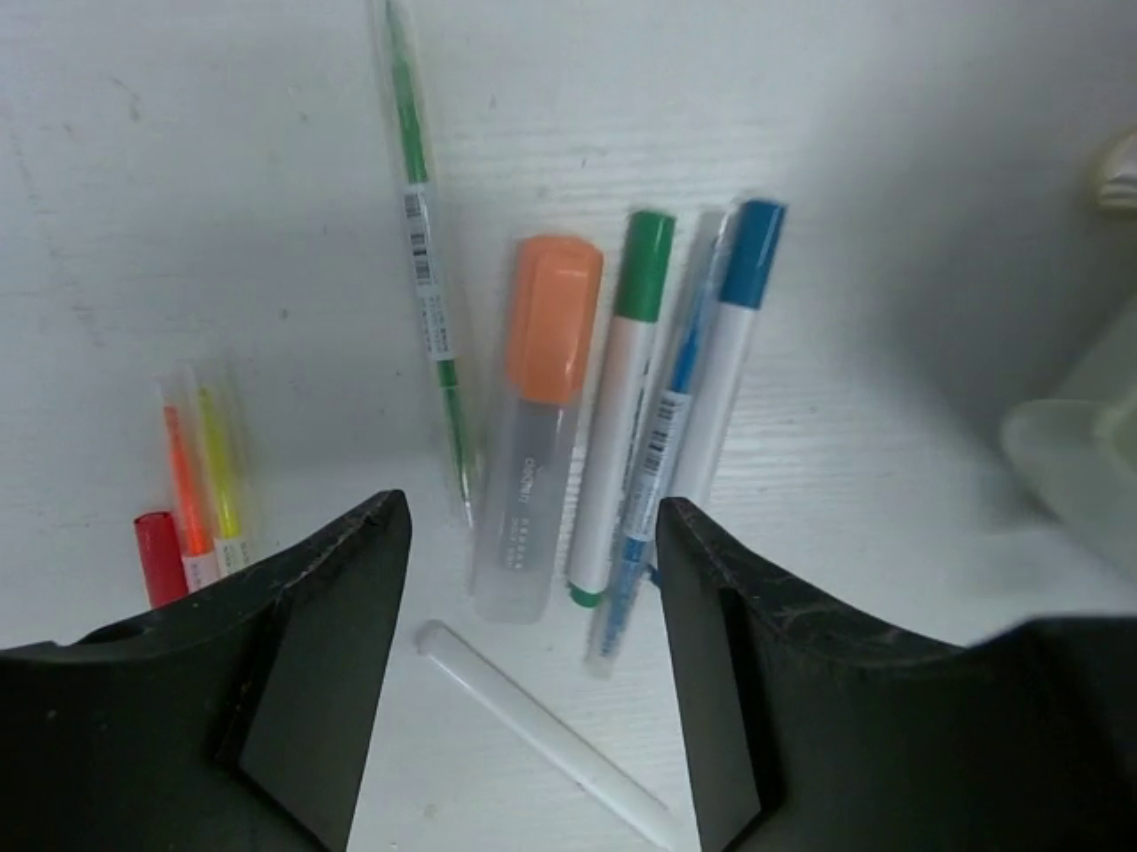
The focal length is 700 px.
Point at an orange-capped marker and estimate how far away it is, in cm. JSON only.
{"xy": [558, 267], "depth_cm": 19.0}
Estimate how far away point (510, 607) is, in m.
0.235
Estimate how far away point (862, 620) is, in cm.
8.2
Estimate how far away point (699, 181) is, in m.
0.204
